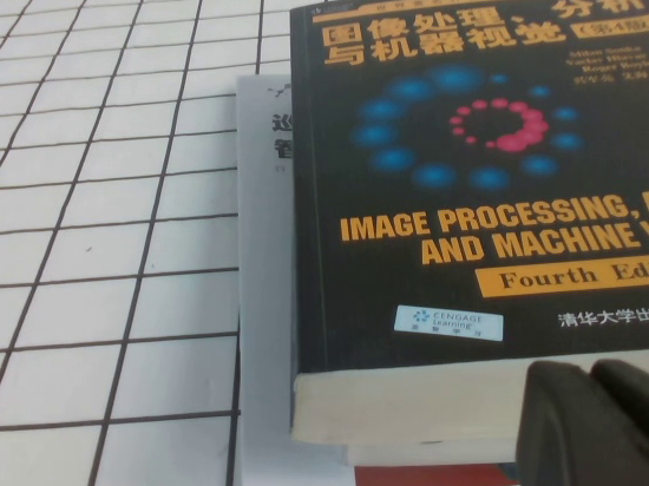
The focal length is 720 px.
From the lens, pixel (307, 370) is about 20.9 cm away.
distance from pixel (25, 155) to pixel (201, 474) is roughly 26.9 cm
Of the pair pixel (622, 159) and pixel (322, 90), the one farther out is pixel (322, 90).
The camera depth at pixel (538, 332) is 21.3 cm.
Measured in 3D, the distance from pixel (622, 159) to pixel (595, 27) is 10.9 cm.
The direct distance between pixel (538, 332) and pixel (322, 90) works out to 16.8 cm.
The distance from the camera to pixel (201, 474) is 26.4 cm.
The distance between the lens and pixel (25, 155) is 44.6 cm.
